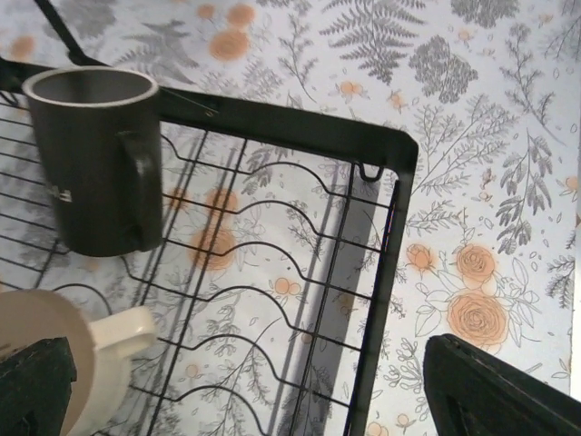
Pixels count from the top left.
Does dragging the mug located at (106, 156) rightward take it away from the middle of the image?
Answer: No.
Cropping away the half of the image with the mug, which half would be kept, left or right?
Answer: Right.
